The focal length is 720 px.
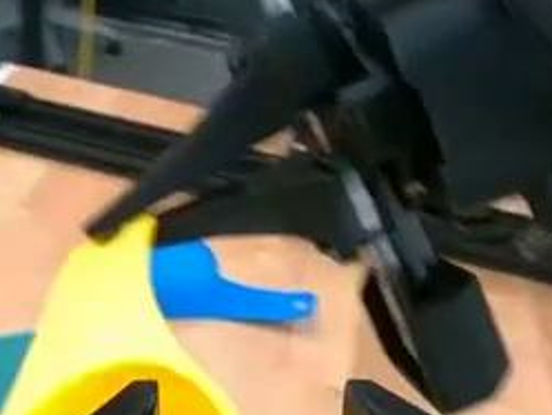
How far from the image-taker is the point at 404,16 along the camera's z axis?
0.563 feet

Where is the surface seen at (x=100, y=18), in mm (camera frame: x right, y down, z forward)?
(-822, -870, 3353)

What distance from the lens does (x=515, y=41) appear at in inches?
6.49

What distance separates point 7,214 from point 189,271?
171 mm

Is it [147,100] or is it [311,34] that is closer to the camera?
[311,34]

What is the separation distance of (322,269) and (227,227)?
0.365 metres

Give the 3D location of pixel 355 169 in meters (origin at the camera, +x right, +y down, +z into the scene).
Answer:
(0.023, -0.011, 0.221)

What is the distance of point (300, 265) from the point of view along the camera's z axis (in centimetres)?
58.3

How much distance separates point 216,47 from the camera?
3.358m

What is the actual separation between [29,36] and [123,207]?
7.402 ft

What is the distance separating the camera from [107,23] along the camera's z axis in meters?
3.323

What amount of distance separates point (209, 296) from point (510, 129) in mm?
356

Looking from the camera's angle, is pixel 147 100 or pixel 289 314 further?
pixel 147 100

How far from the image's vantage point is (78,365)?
172mm

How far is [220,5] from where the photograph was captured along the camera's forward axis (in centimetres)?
349.2

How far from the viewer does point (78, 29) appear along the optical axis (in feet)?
8.769

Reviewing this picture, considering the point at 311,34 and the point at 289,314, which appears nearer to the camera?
the point at 311,34

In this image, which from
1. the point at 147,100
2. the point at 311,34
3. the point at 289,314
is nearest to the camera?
the point at 311,34

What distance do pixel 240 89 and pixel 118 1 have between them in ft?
11.363

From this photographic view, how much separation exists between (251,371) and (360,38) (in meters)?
0.304

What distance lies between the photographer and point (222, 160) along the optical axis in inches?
8.68

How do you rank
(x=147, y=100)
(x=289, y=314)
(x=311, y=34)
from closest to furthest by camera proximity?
(x=311, y=34) < (x=289, y=314) < (x=147, y=100)

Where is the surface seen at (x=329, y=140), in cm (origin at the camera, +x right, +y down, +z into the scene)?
(1.5, -1.9, 21.9)
